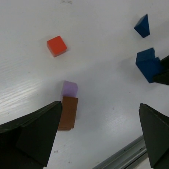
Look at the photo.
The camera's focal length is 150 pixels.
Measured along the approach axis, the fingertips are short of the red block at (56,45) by 16.9 centimeters.
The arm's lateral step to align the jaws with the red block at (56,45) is 9.3 centimeters to the left.
